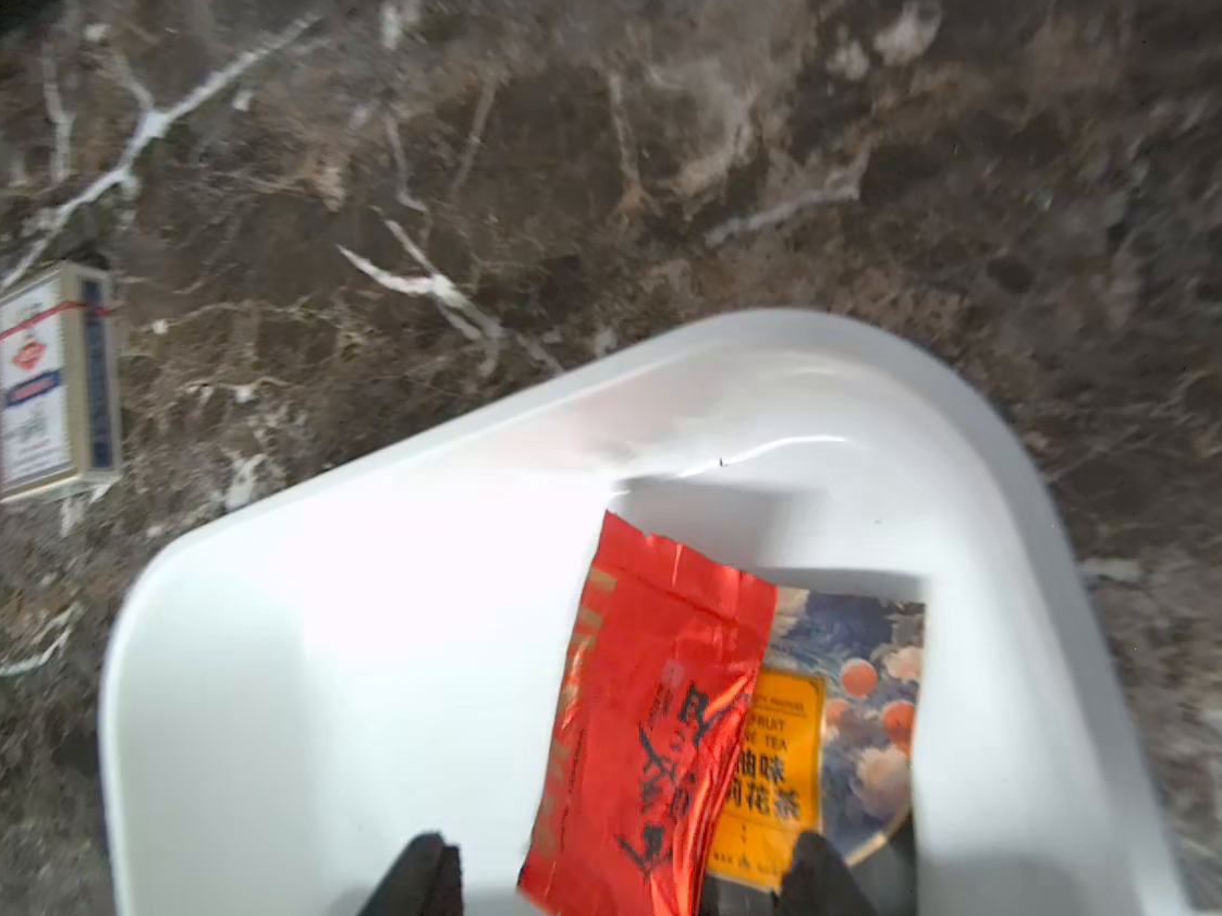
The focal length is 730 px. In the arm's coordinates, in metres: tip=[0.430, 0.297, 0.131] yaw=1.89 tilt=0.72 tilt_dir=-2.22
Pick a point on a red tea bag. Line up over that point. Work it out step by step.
Red tea bag: pixel (671, 625)
Spot straight below the gripper: (780, 706)
Gap right in the image ~ -0.024 m
Gap up in the image ~ 0.017 m
Image right, in the arm's axes = (cos(yaw), sin(yaw)) = (cos(1.89), sin(1.89)) = (-0.314, 0.949)
Image up, in the arm's axes = (-sin(yaw), cos(yaw)) = (-0.949, -0.314)
Move = gap right * image right + gap up * image up = -0.024 * (-0.314, 0.949) + 0.017 * (-0.949, -0.314) = (-0.009, -0.028) m
Goal = tip + move = (0.430, 0.297) + (-0.009, -0.028) = (0.421, 0.269) m
Length of the move = sqrt((-0.009)**2 + (-0.028)**2) = 0.029 m
Lined up already (within 0.02 m)? 0.029 >= 0.02, so no
